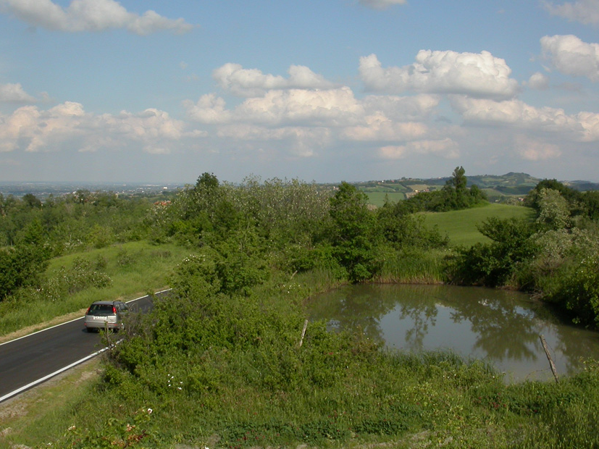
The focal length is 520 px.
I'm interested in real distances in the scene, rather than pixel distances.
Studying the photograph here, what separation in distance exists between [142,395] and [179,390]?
2.57ft

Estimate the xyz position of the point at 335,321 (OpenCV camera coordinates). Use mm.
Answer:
(1752, 4701, 25432)

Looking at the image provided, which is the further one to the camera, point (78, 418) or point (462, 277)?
point (462, 277)

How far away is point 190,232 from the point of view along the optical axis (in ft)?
160

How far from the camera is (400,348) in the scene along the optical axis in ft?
65.2

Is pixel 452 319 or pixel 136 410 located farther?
pixel 452 319

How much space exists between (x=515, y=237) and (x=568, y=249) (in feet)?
9.54

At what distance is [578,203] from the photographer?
59597 mm

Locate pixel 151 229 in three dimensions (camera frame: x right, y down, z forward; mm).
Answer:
(-15496, 571, 54066)

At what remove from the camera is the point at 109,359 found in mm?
13285

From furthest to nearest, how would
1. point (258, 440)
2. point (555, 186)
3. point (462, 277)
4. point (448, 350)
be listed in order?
point (555, 186) > point (462, 277) > point (448, 350) > point (258, 440)

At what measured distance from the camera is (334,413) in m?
10.3

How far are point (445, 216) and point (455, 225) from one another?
7924 mm

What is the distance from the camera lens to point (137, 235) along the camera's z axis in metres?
53.0

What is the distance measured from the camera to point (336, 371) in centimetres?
1240

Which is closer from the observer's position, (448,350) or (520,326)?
(448,350)

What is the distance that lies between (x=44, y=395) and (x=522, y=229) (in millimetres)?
27740

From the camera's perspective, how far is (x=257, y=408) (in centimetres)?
1071

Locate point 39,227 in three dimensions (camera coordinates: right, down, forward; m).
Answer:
(-26.22, 0.33, 51.96)

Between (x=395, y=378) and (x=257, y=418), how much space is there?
3.98 meters

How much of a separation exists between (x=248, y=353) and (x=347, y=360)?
259 cm

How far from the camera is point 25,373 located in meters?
15.2

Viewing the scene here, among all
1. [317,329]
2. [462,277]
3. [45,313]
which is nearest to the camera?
[317,329]
